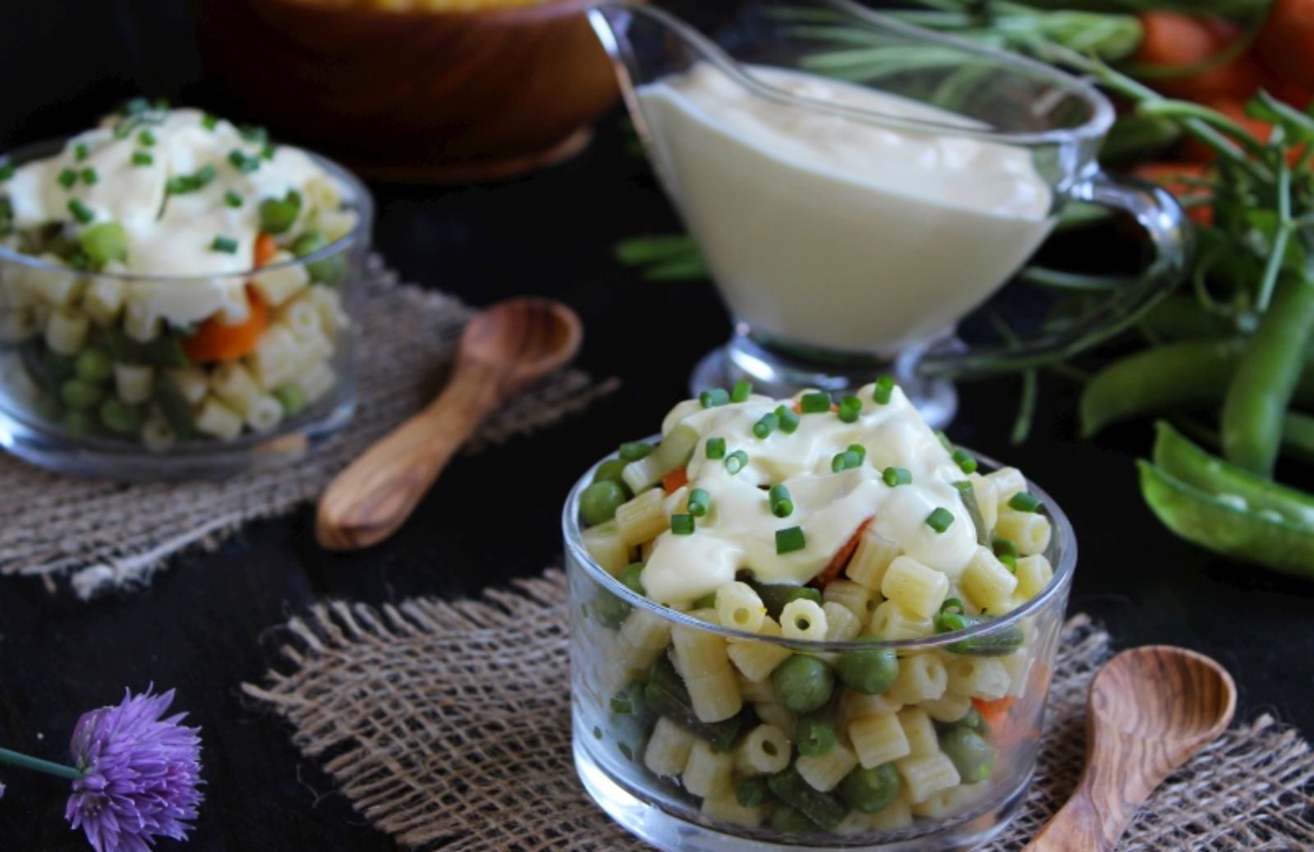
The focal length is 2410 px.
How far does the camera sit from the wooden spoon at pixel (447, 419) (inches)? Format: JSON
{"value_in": 23.0}

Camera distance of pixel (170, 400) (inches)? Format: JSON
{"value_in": 21.7}

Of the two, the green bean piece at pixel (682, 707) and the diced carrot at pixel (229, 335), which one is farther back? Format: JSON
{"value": "diced carrot"}

